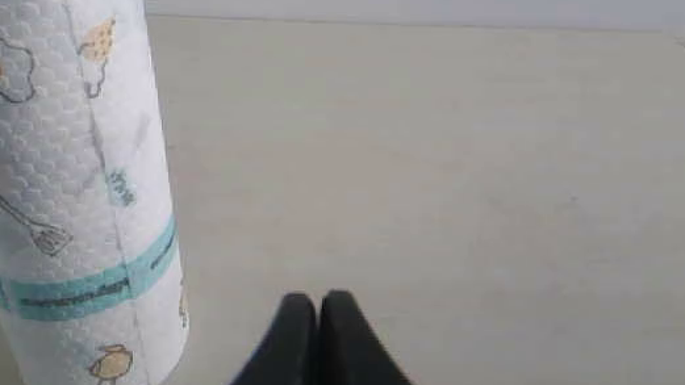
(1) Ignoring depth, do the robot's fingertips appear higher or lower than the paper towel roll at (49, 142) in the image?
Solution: In the image, the robot's fingertips appear lower than the paper towel roll at (49, 142).
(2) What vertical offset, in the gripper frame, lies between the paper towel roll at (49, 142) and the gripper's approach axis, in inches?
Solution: About 0.1 inches up.
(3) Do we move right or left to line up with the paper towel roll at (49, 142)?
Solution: The answer is left.
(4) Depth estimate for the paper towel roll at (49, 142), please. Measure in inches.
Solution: Looks like 8.6 inches.
